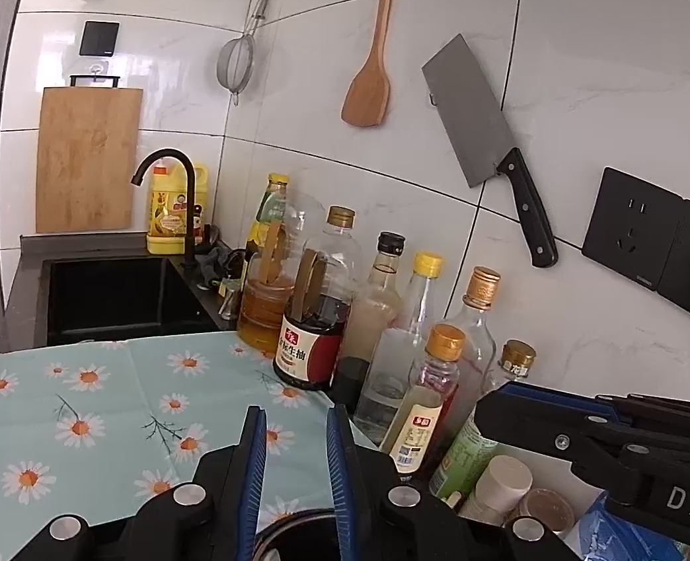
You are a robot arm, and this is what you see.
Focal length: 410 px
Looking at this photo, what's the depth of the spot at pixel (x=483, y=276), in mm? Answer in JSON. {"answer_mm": 397}
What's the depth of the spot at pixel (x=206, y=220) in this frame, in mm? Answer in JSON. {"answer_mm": 1038}
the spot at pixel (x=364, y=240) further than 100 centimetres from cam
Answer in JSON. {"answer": false}
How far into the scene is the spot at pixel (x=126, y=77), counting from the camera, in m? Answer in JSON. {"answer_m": 0.804}
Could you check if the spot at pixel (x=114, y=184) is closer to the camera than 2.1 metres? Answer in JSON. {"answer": true}
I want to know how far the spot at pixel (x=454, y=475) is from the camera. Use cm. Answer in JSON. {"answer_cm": 39.9}
